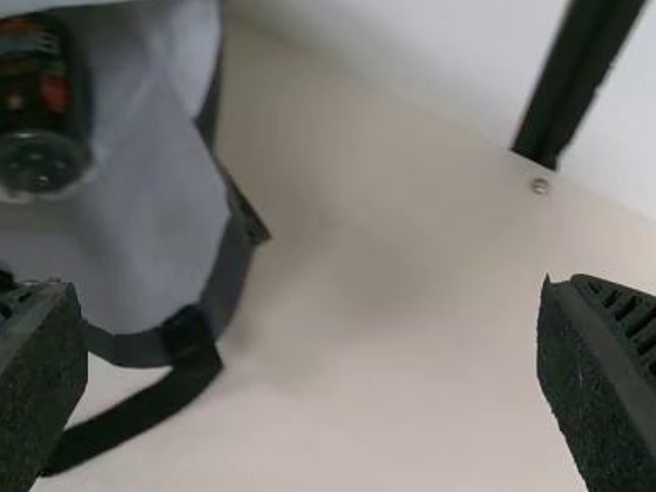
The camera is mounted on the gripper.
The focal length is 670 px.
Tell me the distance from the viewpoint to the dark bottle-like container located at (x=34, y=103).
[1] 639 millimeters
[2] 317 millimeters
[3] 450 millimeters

3

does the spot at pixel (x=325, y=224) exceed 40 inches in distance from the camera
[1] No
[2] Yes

1

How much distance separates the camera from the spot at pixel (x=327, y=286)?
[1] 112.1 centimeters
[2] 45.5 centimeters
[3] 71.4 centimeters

2

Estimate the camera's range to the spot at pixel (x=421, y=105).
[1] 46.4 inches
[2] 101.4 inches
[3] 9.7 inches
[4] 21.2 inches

4

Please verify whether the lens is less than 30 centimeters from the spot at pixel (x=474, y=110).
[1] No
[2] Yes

1

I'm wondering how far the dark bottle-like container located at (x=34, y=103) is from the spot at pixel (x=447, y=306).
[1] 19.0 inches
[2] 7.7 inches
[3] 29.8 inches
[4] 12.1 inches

4

